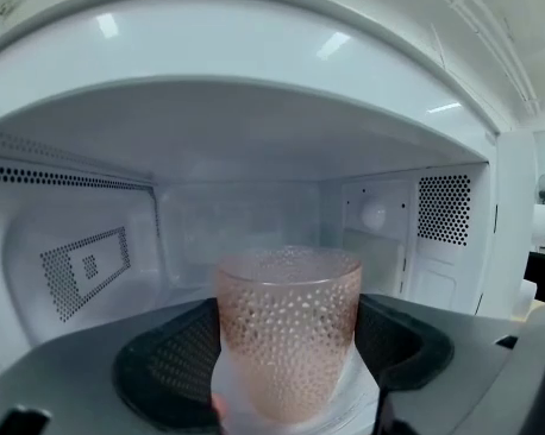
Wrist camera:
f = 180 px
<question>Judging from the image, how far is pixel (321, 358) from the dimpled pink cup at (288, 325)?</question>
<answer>Roughly 28 millimetres</answer>
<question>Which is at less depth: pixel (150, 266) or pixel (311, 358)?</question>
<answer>Pixel (311, 358)</answer>
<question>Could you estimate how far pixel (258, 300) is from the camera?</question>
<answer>Roughly 65 millimetres</answer>
